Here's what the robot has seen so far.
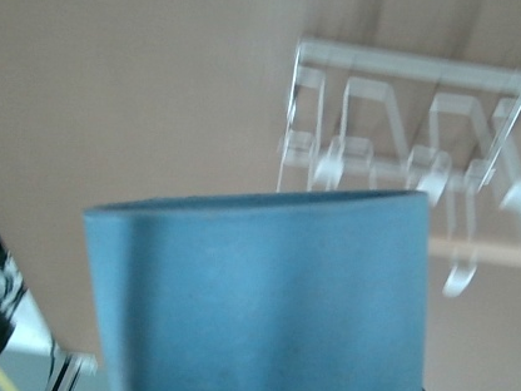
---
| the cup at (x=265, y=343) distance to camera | 0.09 m |
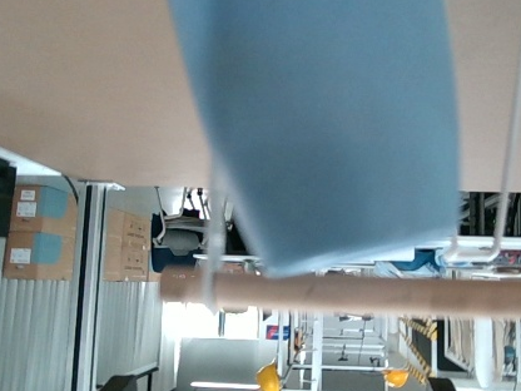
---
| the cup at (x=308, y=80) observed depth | 0.11 m |
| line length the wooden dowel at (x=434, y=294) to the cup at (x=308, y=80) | 0.09 m |
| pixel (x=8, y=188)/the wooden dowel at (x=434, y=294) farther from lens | pixel (x=8, y=188) |
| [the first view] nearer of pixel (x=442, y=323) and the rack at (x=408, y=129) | the rack at (x=408, y=129) |
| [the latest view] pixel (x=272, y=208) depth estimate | 0.11 m |
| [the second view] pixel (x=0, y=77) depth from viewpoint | 0.45 m |
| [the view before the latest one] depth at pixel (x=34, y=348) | 1.01 m |
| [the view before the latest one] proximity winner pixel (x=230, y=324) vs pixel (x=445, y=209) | pixel (x=230, y=324) |
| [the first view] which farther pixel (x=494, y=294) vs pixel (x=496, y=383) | pixel (x=496, y=383) |
